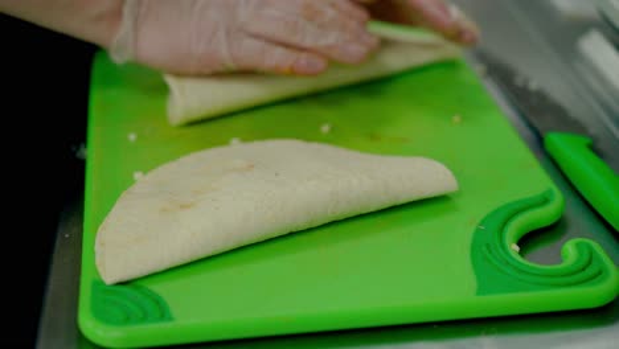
how long is the folded tortilla at [251, 200]
I need it in inches.
Answer: ~9.3 in
How far from the camera would you say the folded tortilla at [251, 200] is in inches?
Answer: ~28.5 in
